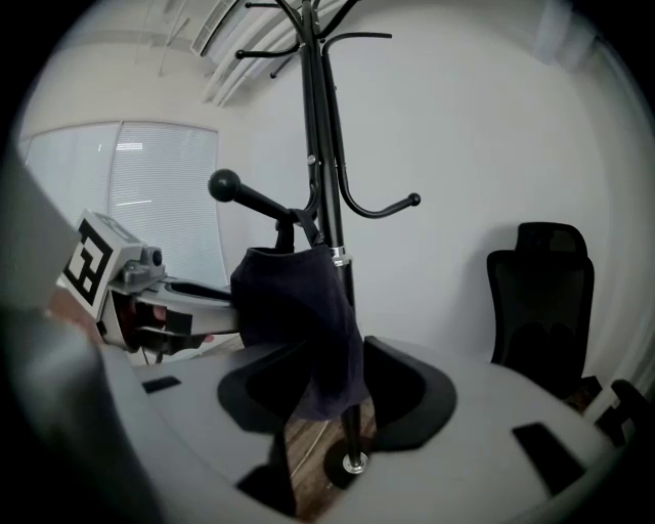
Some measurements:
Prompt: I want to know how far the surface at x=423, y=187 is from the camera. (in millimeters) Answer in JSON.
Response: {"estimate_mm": 617}

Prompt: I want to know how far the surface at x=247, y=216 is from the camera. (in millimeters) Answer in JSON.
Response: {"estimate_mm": 1359}

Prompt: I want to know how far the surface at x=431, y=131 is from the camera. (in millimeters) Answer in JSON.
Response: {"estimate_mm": 521}

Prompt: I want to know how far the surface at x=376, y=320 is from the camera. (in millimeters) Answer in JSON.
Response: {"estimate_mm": 874}

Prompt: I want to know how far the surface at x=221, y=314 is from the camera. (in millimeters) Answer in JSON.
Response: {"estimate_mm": 114}

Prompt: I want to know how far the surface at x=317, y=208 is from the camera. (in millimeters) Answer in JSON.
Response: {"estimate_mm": 183}

